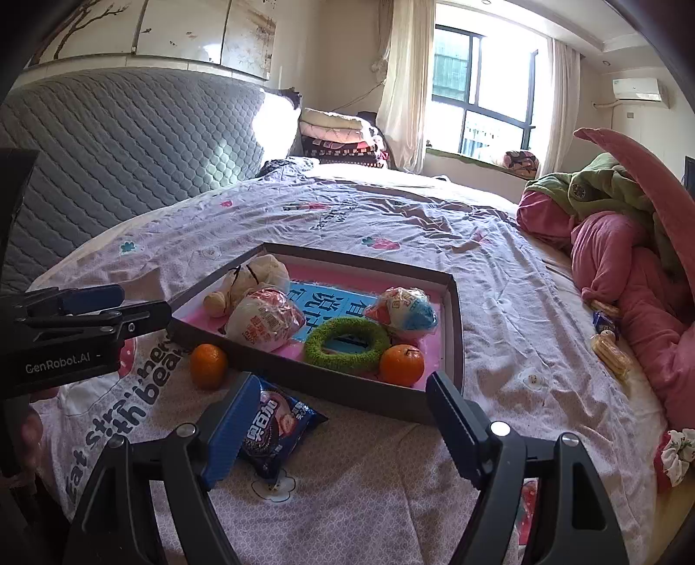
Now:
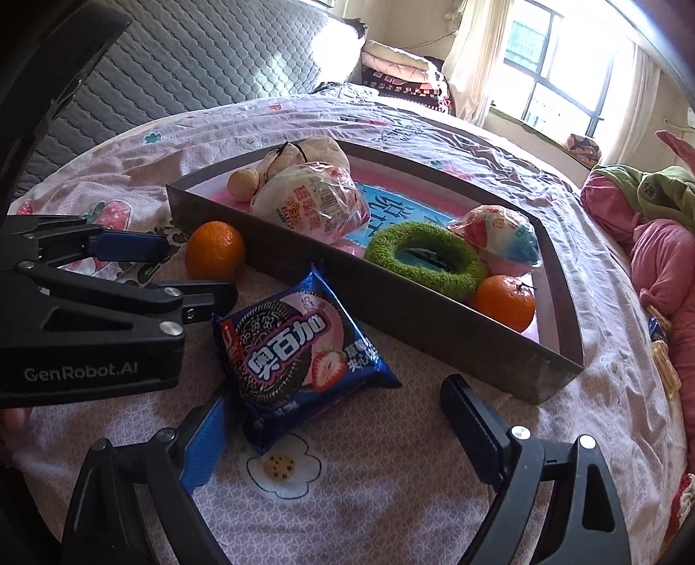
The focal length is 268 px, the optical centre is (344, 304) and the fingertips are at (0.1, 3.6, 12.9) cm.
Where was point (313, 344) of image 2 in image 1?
[275, 415]
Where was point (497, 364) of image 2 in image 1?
[399, 406]
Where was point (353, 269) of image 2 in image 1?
[292, 367]
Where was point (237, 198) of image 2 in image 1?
[212, 315]
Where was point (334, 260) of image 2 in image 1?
[280, 363]
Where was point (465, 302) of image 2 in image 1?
[369, 373]
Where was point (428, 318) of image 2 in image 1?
[342, 387]
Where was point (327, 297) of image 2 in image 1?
[273, 390]
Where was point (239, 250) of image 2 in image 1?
[224, 361]
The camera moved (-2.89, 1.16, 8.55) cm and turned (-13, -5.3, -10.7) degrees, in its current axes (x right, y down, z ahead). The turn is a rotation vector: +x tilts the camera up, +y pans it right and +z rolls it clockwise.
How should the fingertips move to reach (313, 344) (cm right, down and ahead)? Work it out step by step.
Same point in image 1: (275, 415)
Lens distortion: too large to triangulate
Depth ~ 10.1 cm
Right of the camera = (x - centre x) * depth / focal length = (313 - 344) * 10.1 / 268 = -1.2 cm
Down from the camera = (y - centre y) * depth / focal length = (344 - 304) * 10.1 / 268 = 1.5 cm
Offset = (right, down, depth) - fingertips = (-1.2, 1.5, 10.1) - (0.1, 3.6, 12.9) = (-1.3, -2.1, -2.8) cm
Is that point where the fingertips would close? no
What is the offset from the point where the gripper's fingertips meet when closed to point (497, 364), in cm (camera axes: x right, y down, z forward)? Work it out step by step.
Same point in image 1: (399, 406)
Lens distortion: too large to triangulate
Depth ~ 11.3 cm
Right of the camera ~ 7.5 cm
Down from the camera ~ 2.9 cm
Offset = (right, down, depth) - fingertips = (7.5, 2.9, 11.3) - (0.1, 3.6, 12.9) = (7.4, -0.7, -1.6) cm
Is that point where the fingertips would close? no
